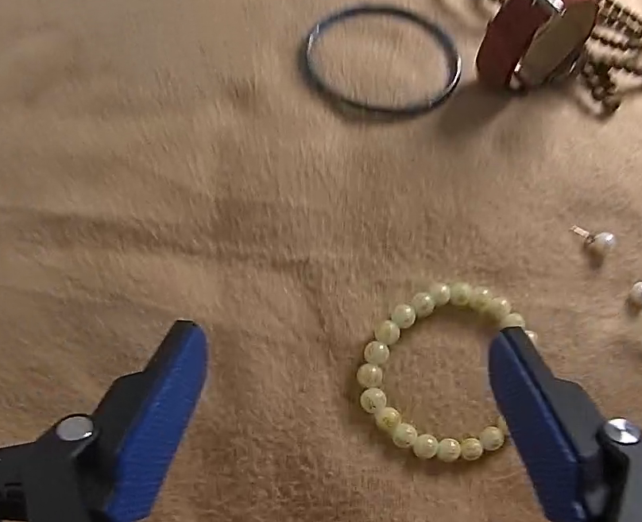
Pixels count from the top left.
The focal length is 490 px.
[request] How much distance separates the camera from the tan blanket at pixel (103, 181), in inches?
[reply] 7.0 in
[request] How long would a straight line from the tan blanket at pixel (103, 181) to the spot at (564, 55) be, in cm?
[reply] 20.6 cm
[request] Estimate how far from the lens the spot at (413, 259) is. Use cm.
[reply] 16.8 cm
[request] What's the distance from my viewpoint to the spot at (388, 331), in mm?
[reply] 155 mm
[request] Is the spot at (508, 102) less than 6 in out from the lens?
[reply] no
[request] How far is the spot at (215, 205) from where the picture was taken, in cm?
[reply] 17.5 cm
